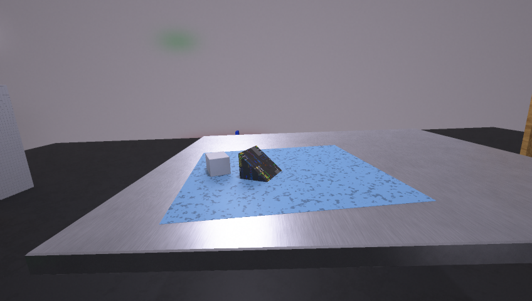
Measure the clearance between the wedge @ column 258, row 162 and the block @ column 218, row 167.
0.035 m
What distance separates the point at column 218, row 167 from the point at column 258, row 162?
0.086 m
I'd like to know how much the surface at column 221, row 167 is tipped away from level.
90°
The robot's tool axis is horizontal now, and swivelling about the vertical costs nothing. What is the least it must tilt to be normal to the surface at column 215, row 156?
88°
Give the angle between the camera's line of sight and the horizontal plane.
13°
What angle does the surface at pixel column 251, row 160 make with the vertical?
49°
